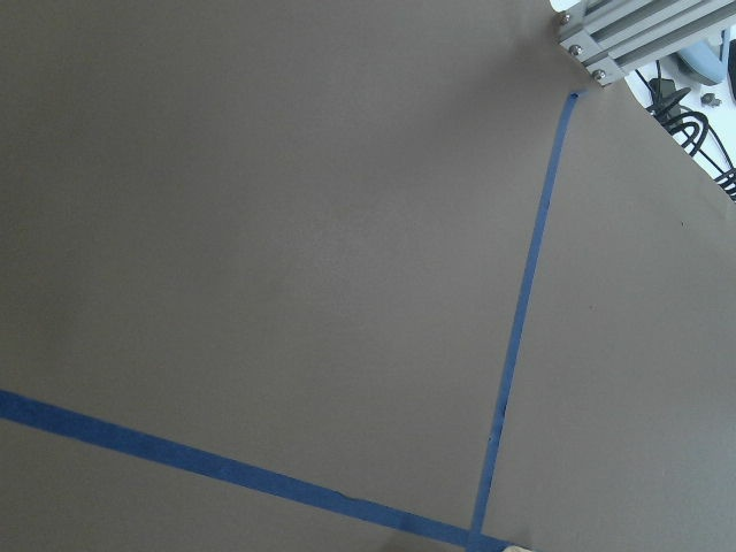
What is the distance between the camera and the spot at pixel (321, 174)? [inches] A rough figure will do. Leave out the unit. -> 12
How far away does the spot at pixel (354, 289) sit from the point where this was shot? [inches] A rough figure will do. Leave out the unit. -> 12
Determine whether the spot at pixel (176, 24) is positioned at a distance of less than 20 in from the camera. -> yes
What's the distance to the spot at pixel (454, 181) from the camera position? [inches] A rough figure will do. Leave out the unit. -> 14
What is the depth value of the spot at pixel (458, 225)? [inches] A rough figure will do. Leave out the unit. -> 14
